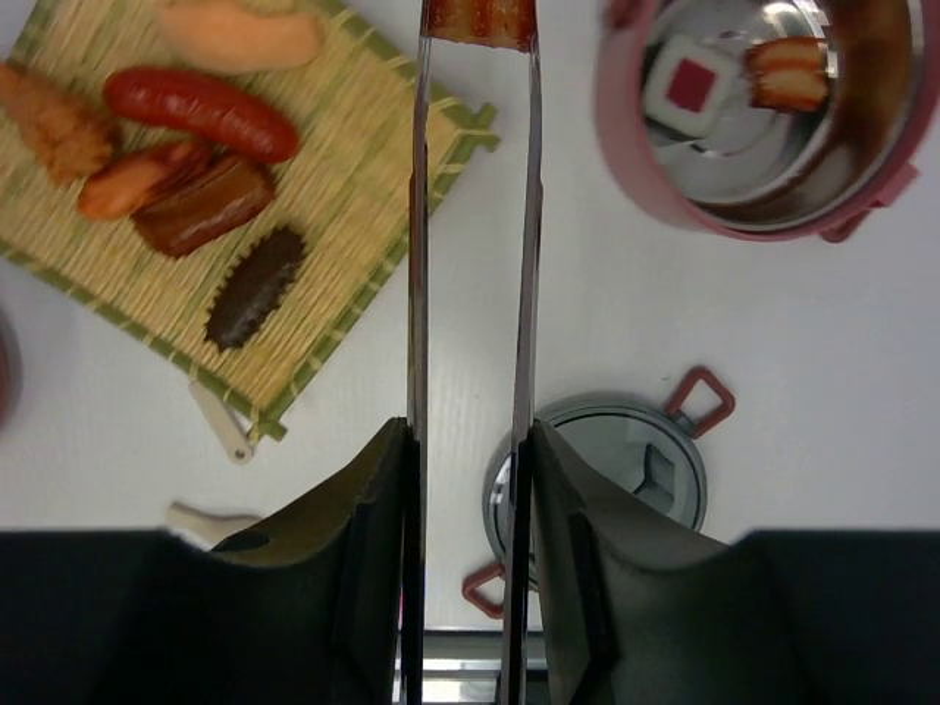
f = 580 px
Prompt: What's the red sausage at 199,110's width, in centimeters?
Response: about 3 centimeters

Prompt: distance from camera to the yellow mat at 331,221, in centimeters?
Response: about 31 centimeters

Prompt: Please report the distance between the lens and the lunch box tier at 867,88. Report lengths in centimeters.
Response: about 29 centimeters

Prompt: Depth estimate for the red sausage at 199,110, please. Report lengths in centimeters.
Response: about 27 centimeters

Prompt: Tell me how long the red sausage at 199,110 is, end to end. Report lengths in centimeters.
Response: about 9 centimeters

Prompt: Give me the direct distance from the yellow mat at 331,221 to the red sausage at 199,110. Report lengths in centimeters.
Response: about 8 centimeters

